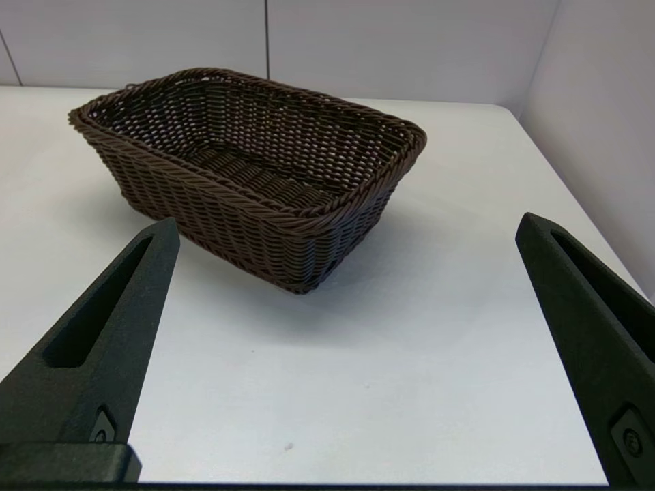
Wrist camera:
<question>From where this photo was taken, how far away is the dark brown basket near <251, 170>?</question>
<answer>around 0.510m</answer>
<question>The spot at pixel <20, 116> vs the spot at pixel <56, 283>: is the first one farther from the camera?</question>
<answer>yes</answer>
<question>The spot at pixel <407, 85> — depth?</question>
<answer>around 0.705m</answer>
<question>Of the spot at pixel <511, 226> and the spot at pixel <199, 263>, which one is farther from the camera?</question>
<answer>the spot at pixel <511, 226></answer>
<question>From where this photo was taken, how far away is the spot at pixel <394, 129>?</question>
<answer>around 0.419m</answer>
